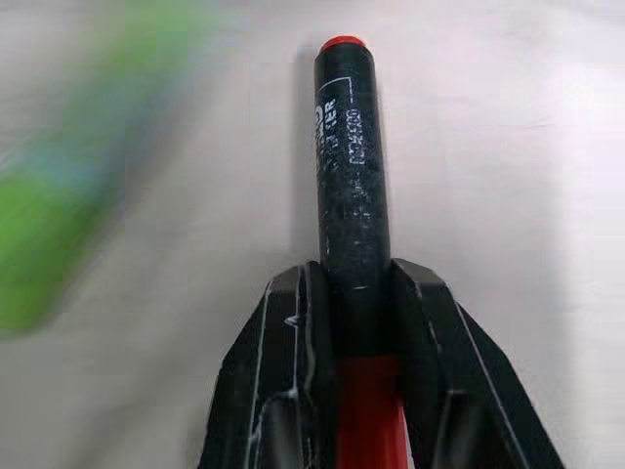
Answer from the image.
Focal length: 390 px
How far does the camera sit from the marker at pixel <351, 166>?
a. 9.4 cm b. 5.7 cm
a
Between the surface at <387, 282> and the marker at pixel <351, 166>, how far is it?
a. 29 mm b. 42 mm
a
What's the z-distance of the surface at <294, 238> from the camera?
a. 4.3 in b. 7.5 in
a
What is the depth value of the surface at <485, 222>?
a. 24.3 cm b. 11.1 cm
b
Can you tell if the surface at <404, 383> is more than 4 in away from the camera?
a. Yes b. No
b
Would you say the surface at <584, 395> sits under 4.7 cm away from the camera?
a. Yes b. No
b
